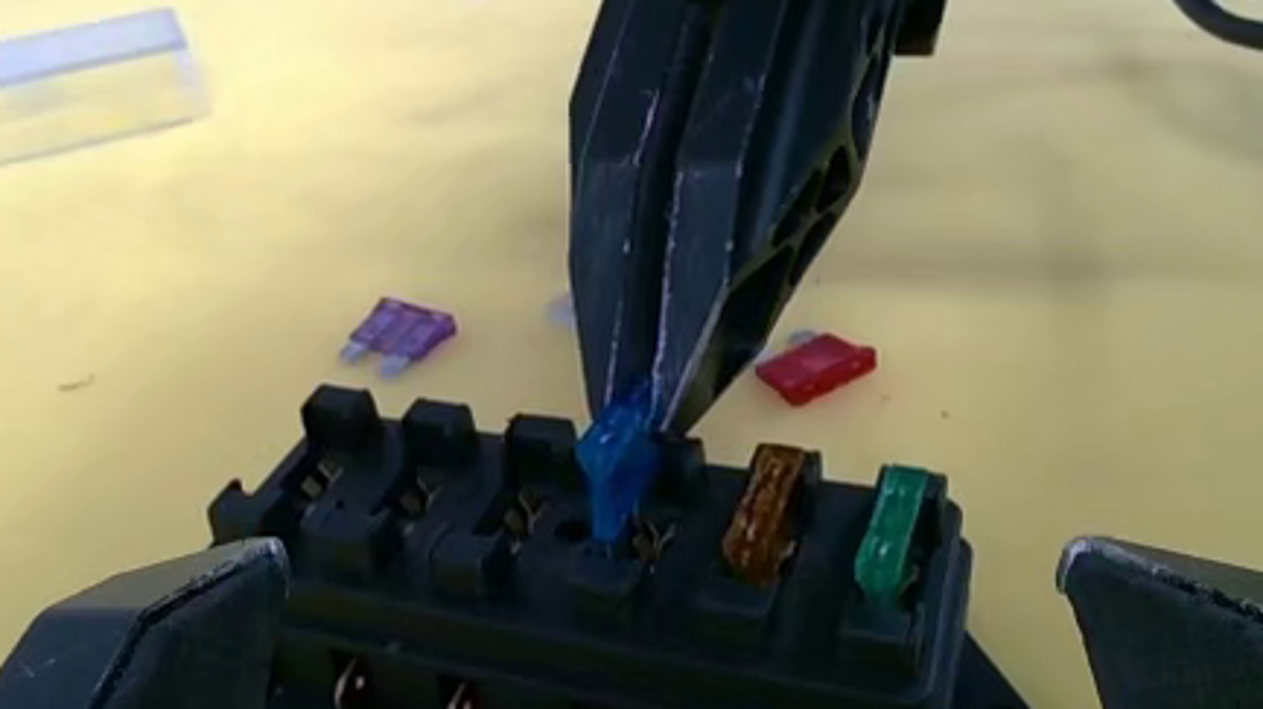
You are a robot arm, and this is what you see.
Q1. The blue fuse — how wide is it in reality (metres)? Just the number.
A1. 0.010

Q2. distance from camera to the blue fuse (metres)? Just the number.
A2. 0.134

Q3. What would the blue fuse measure tip to tip (metres)? Just the number.
A3. 0.017

Q4. How much distance separates the camera from the fuse box (metres)? Just the number.
A4. 0.131

